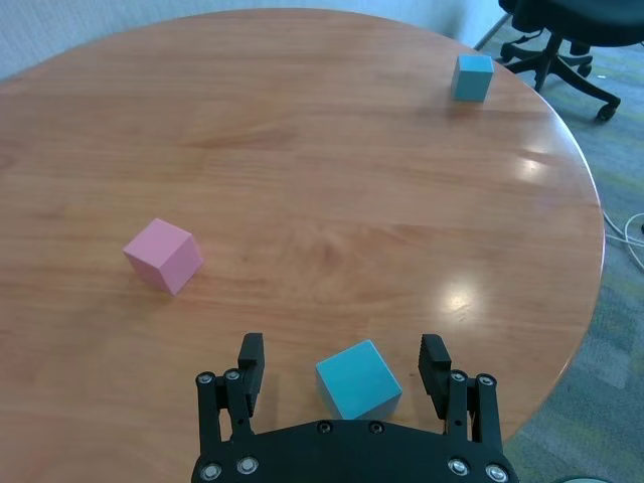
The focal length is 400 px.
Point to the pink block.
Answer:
[163, 255]

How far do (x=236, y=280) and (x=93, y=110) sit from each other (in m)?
0.270

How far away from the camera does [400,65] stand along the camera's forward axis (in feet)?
1.392

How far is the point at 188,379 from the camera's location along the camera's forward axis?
215 millimetres

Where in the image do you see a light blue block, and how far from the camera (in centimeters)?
(357,377), 18.1 centimeters

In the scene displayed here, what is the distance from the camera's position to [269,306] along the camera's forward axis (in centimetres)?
24.3

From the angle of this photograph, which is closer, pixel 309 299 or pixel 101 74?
pixel 309 299

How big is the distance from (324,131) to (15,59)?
1.217ft

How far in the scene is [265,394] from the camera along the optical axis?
8.21 inches

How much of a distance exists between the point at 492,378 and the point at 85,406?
0.662 ft

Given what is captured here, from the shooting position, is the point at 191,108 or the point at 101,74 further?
the point at 101,74

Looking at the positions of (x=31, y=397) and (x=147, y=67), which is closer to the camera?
(x=31, y=397)

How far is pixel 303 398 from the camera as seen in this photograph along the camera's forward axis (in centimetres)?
20.7

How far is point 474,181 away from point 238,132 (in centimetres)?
20.7

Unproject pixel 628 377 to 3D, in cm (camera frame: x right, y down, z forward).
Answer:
(74.4, 31.6, 93.6)

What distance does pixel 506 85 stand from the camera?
39.3cm

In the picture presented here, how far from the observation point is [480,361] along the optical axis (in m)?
0.216

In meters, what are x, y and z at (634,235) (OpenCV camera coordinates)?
(0.977, -0.030, 1.205)

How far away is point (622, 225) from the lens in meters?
1.231

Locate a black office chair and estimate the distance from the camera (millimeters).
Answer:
(564, 30), 1325 millimeters
